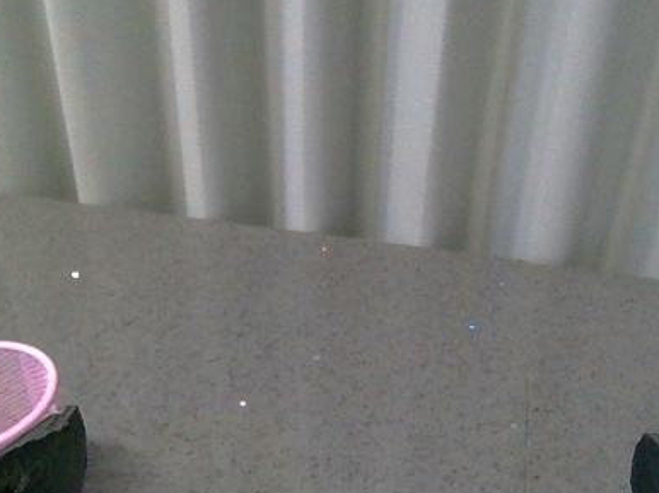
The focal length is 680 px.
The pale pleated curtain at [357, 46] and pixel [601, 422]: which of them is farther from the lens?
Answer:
the pale pleated curtain at [357, 46]
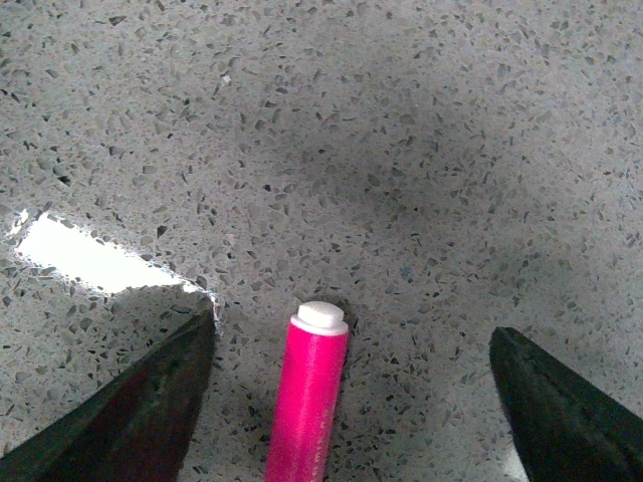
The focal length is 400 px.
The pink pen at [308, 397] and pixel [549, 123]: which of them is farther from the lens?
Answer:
pixel [549, 123]
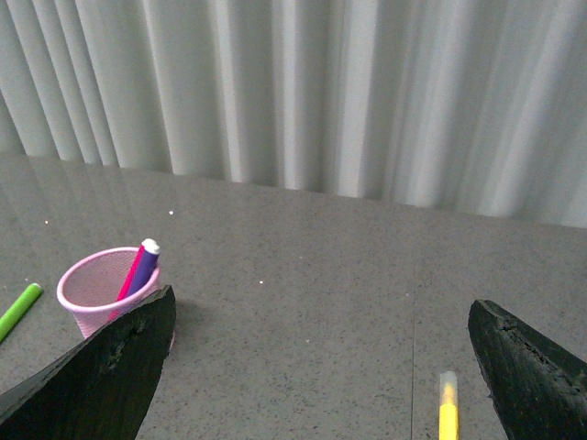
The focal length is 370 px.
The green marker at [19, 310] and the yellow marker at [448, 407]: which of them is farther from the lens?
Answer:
the green marker
